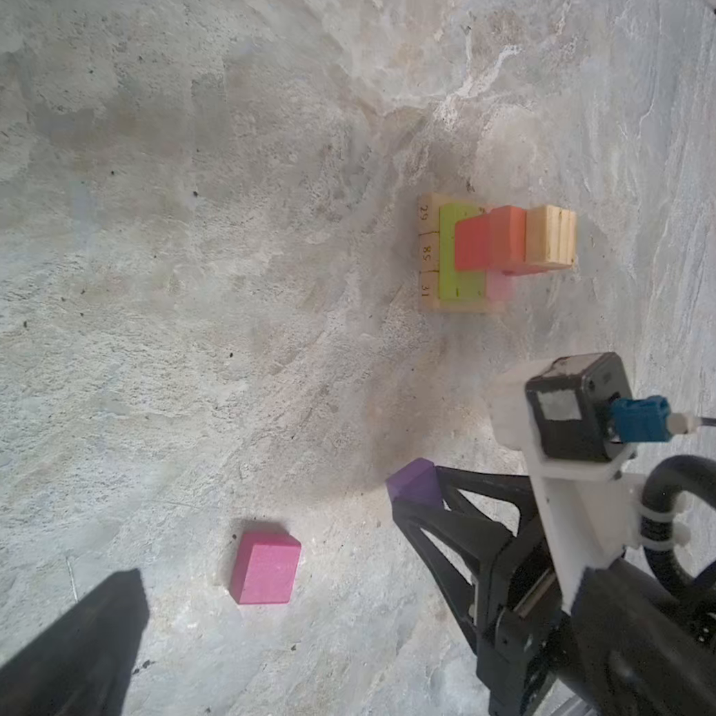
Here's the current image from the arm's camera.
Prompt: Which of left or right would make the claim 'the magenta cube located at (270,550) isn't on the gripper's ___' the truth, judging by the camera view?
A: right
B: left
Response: A

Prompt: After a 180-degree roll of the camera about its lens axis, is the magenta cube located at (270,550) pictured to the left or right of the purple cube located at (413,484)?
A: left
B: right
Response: B

